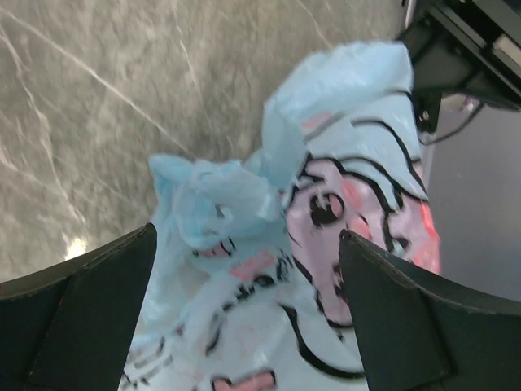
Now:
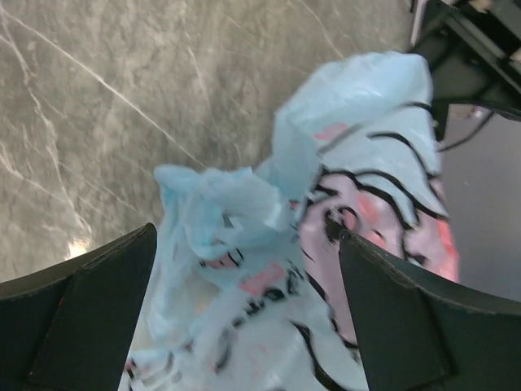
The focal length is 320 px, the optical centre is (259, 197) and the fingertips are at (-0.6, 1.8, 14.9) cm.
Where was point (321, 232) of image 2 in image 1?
[307, 218]
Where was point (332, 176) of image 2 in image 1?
[317, 162]
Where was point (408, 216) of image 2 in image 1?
[390, 200]
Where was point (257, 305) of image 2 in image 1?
[247, 290]
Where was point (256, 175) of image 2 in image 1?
[245, 168]
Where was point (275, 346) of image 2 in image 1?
[263, 327]
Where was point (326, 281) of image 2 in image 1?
[313, 266]
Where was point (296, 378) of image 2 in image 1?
[282, 356]
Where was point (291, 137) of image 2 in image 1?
[278, 126]
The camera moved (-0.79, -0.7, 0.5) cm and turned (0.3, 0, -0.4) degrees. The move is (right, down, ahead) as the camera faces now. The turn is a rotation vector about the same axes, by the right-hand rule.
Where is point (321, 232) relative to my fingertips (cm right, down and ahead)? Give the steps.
Same point in image 1: (307, 218)
Lens distortion: small
With the camera's turn undone = (307, 218) rotated by (-0.3, 0, 0.4) degrees = (307, 220)
Disparity in x = 307 - 321 = -14 px
Pixels from centre = 307 - 259 = 48 px
Depth = (focal length * move right - pixels from centre * move ahead) / disparity = (320 * (-0.79) - 48 * 0.5) / (-14) = (-252.8 - 24) / (-14) = -276.8 / (-14) = 19.8 cm
Right of the camera = (x - centre x) * depth / focal length = (321 - 259) * 19.8 / 320 = 3.8 cm
Down from the camera = (y - centre y) * depth / focal length = (232 - 197) * 19.8 / 320 = 2.2 cm
From the fingertips = (right, down, depth) - fingertips = (3.8, 2.2, 19.8) - (-0.6, 1.8, 14.9) = (4.4, 0.4, 4.9) cm
Would the fingertips close on that exact spot? no
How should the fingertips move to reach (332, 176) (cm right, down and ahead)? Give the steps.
Same point in image 1: (317, 162)
Lens distortion: small
With the camera's turn undone = (317, 162) rotated by (-0.3, 0, 0.4) degrees = (317, 164)
Disparity in x = 317 - 332 = -15 px
Pixels from centre = 317 - 259 = 58 px
Depth = (focal length * move right - pixels from centre * move ahead) / disparity = (320 * (-0.79) - 58 * 0.5) / (-15) = (-252.8 - 29) / (-15) = -281.8 / (-15) = 18.8 cm
Right of the camera = (x - centre x) * depth / focal length = (332 - 259) * 18.8 / 320 = 4.3 cm
Down from the camera = (y - centre y) * depth / focal length = (176 - 197) * 18.8 / 320 = -1.2 cm
From the fingertips = (right, down, depth) - fingertips = (4.3, -1.2, 18.8) - (-0.6, 1.8, 14.9) = (4.9, -3.0, 3.9) cm
Would the fingertips close on that exact spot? no
